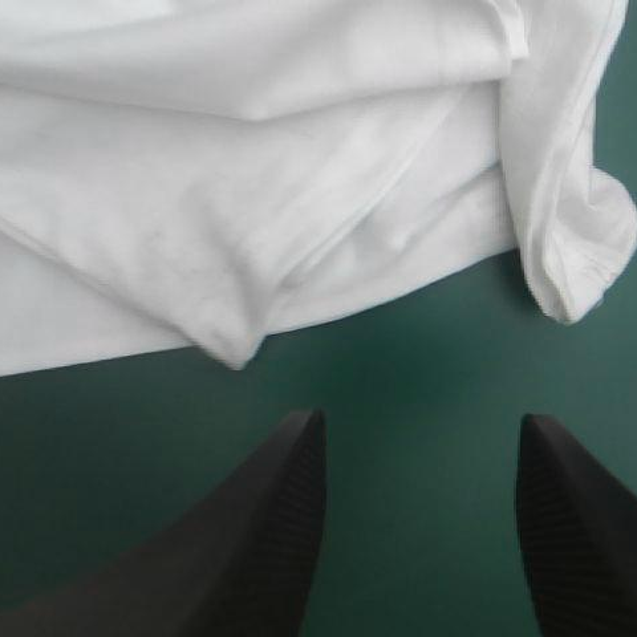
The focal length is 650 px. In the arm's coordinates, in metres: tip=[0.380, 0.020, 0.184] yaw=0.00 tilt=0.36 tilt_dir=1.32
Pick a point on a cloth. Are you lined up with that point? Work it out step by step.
Cloth: at (226, 173)
Spot straight below the gripper: (389, 380)
Offset right in the picture ≈ -0.055 m
Offset up in the picture ≈ 0.067 m
Picture right, in the arm's axes = (cos(yaw), sin(yaw)) = (cos(0.00), sin(0.00)) = (1.000, 0.000)
Picture up, in the arm's axes = (-sin(yaw), cos(yaw)) = (0.000, 1.000)
Move = offset right × picture right + offset up × picture up = -0.055 × (1.000, 0.000) + 0.067 × (0.000, 1.000) = (-0.055, 0.067) m
Goal = tip + move = (0.380, 0.020) + (-0.055, 0.067) = (0.325, 0.087) m
Distance to move = √((-0.055)² + 0.067²) = 0.087 m
Lined up (within 0.02 m)? 0.087 ≥ 0.02, so no
